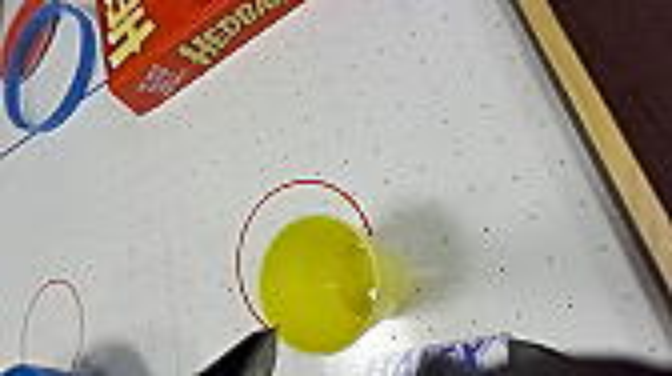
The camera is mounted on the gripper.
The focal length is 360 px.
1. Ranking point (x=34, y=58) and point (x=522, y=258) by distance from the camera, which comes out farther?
point (x=34, y=58)
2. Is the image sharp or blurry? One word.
Blurry
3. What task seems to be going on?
Picking up or placing a cup
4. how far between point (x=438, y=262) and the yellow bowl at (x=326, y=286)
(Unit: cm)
7.8
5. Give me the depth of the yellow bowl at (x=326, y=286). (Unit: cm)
25.3
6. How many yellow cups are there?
There is one yellow cup.
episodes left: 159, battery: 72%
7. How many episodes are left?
159 episodes
